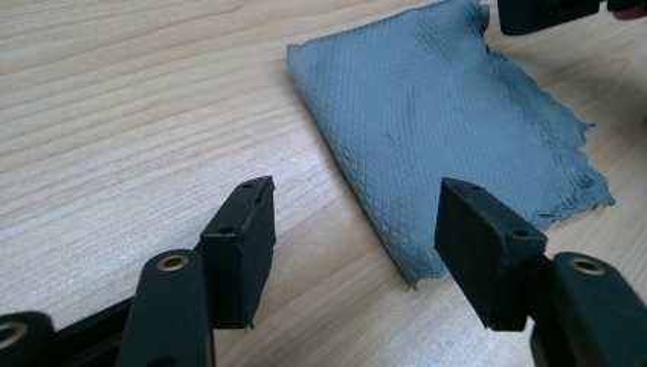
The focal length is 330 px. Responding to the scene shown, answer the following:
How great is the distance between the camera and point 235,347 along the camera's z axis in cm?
9.7

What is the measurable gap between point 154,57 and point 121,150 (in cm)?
5.0

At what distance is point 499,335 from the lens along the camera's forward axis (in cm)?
11.6

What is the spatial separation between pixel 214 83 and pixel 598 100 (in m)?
0.227

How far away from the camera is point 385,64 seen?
0.162 m

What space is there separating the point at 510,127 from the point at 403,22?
3.05 inches

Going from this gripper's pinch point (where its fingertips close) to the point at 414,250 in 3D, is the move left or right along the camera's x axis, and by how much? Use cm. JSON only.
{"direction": "right", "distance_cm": 2.0}

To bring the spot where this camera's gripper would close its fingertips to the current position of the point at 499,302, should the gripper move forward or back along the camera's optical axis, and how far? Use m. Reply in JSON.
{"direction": "back", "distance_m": 0.045}

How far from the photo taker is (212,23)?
0.163 m

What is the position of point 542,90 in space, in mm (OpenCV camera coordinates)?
(127, -54, 191)

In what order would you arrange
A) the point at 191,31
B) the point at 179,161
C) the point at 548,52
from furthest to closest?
the point at 548,52 → the point at 191,31 → the point at 179,161

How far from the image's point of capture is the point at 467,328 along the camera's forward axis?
11.5 centimetres

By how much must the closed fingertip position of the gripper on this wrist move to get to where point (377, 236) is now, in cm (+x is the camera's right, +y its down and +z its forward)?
(1.0, 1.2, 0.9)

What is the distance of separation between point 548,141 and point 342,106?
109 mm

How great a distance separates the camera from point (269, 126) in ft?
0.458

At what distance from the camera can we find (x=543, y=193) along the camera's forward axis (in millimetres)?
153

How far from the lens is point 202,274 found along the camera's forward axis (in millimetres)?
61

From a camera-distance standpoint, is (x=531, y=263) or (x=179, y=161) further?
(x=179, y=161)

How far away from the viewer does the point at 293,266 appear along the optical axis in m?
0.113

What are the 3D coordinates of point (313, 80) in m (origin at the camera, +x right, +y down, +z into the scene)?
(-0.004, -0.045, 0.146)

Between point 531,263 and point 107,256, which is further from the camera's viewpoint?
point 107,256

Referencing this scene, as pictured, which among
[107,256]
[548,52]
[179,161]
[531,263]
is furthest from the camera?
[548,52]

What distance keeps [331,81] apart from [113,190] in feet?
0.310

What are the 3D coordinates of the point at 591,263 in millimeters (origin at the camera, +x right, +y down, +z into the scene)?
(50, 15, 62)

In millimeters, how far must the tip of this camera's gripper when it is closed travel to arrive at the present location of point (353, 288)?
28

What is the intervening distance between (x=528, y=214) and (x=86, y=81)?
0.617 ft

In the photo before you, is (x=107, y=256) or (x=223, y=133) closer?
(x=107, y=256)
